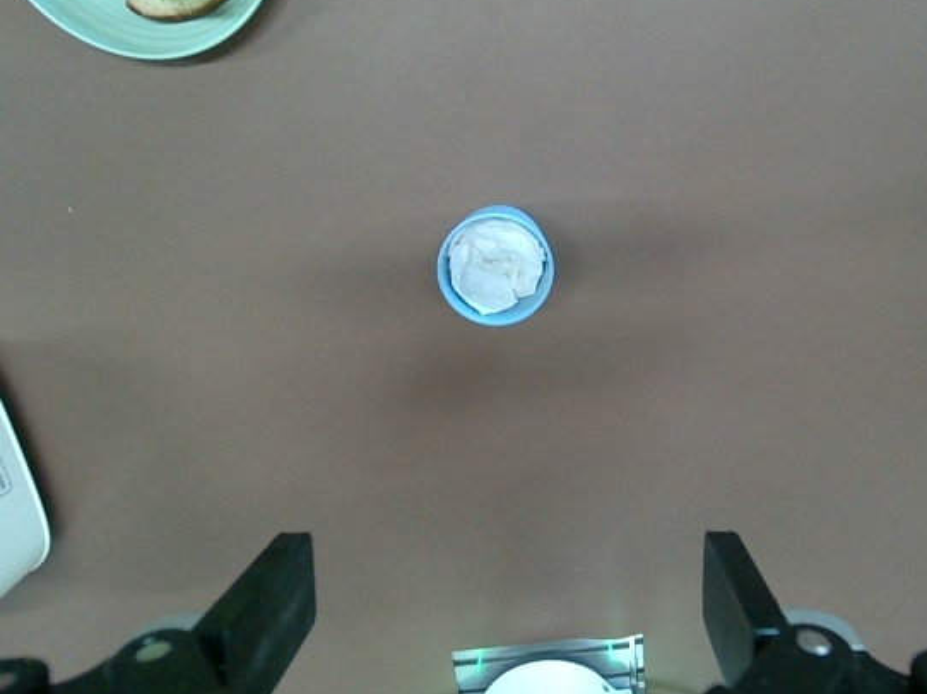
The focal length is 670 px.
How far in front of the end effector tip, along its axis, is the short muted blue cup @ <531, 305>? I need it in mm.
about 302 mm
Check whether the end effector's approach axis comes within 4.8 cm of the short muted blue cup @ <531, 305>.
yes
